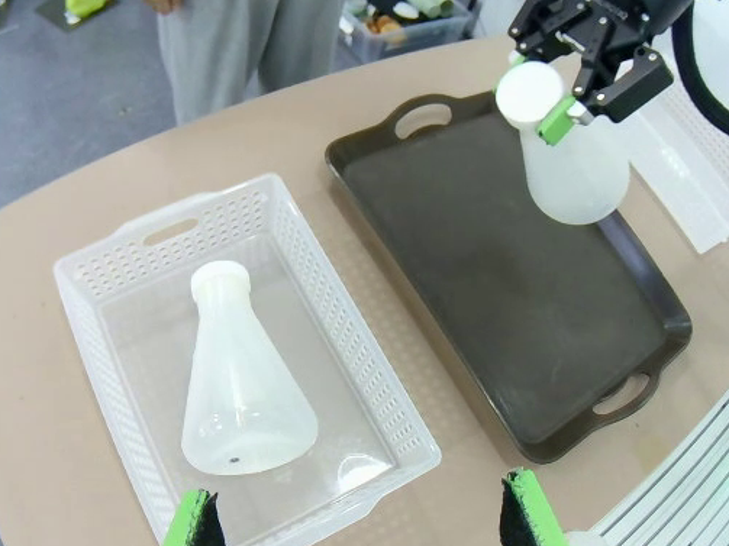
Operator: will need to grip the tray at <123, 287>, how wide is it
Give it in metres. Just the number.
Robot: 0.211
